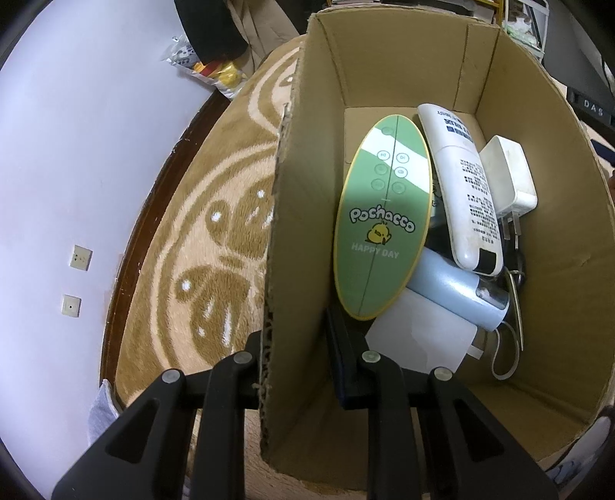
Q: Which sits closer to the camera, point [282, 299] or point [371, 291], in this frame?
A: point [282, 299]
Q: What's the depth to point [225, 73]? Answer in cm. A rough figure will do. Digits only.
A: 73
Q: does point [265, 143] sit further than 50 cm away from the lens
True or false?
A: False
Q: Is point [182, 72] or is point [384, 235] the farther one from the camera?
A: point [182, 72]
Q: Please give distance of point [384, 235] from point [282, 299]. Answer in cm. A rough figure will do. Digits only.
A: 8
